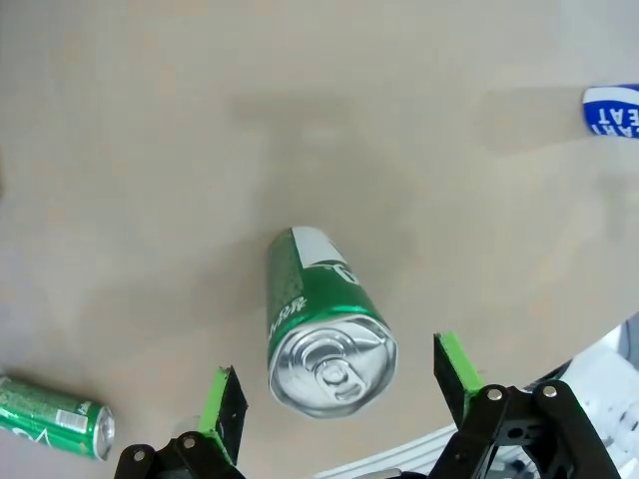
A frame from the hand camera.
Judging by eye, the spot at [566, 145] is 282mm from the camera.
Measured from the camera, the spot at [540, 376] is 361mm away.
The depth of the spot at [437, 248] is 285mm.
The distance between the camera and the spot at [442, 141] comes out to 260mm.
Relative to the camera, the spot at [182, 234] sits at a depth of 245mm.
The distance separating the spot at [540, 376] and the spot at [182, 234] is roughly 408mm.
Judging by eye, the spot at [36, 113] is 194mm from the camera.
